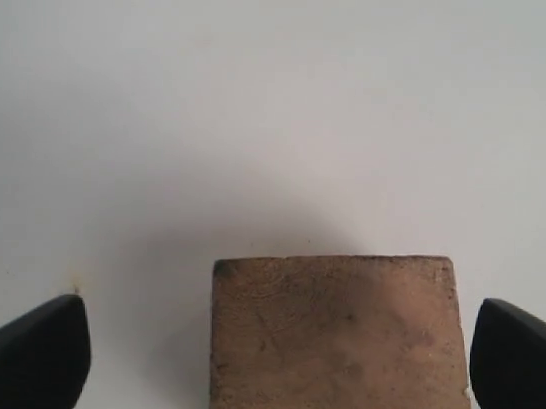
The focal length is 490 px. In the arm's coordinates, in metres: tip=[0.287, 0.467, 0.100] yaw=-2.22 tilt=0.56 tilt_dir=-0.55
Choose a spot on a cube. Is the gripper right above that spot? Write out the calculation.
Cube: at (340, 371)
Going straight down, the gripper lands at: (283, 351)
Offset right in the picture: about 0.018 m
Offset up in the picture: about -0.005 m
Picture right, in the arm's axes = (cos(yaw), sin(yaw)) = (cos(-2.22), sin(-2.22)) = (-0.605, -0.797)
Picture up, in the arm's axes = (-sin(yaw), cos(yaw)) = (0.797, -0.605)
Move = offset right * picture right + offset up * picture up = 0.018 * (-0.605, -0.797) + (-0.005) * (0.797, -0.605) = (-0.015, -0.011) m
Target = tip + move = (0.287, 0.467) + (-0.015, -0.011) = (0.272, 0.456) m
Length of the move = sqrt((-0.015)^2 + (-0.011)^2) = 0.019 m
Lined up (within 0.02 m)? 0.019 < 0.02, so yes
